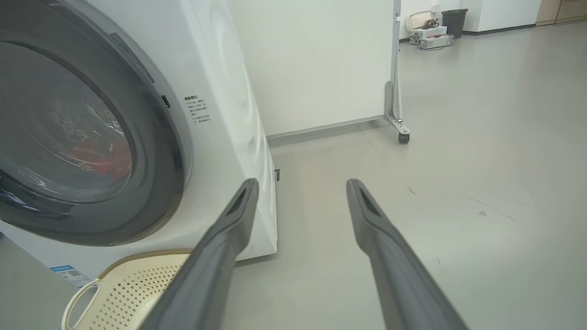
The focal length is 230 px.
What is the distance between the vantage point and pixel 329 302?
20.36 inches

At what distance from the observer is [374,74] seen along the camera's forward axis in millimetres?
1006

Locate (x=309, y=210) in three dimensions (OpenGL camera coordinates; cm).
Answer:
(6.0, -10.0, -78.3)

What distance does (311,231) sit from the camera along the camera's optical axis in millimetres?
702

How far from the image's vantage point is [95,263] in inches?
22.30

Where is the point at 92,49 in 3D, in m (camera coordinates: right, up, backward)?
(-0.263, 0.175, -0.284)

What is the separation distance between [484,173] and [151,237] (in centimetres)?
104.0

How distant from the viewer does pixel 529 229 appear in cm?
55.0

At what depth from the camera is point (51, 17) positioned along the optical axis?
0.840 ft

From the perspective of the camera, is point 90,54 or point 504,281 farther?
point 504,281

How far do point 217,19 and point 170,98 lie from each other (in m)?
0.226

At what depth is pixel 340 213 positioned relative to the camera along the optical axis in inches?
29.19

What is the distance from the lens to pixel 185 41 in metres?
0.320

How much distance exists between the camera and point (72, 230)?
46.1 centimetres

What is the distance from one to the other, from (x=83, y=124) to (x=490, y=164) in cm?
117.4

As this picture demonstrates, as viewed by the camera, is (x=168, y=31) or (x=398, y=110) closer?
(x=168, y=31)

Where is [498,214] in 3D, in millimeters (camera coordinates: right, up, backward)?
(580, -91, -610)

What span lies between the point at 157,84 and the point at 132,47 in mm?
56

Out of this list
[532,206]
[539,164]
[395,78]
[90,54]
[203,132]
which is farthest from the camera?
[395,78]

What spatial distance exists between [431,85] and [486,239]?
139.6cm

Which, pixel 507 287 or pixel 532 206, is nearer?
pixel 507 287

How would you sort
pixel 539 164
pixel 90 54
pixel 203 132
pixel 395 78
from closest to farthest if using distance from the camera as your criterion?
pixel 90 54 < pixel 203 132 < pixel 539 164 < pixel 395 78

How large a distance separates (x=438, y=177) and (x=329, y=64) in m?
0.635
